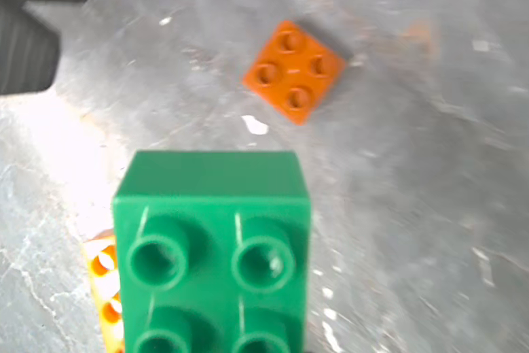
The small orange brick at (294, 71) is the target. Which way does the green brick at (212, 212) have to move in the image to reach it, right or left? right
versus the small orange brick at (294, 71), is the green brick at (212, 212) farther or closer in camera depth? closer
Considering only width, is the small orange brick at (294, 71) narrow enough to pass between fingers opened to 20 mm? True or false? false
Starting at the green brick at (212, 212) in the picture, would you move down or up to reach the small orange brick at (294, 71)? up
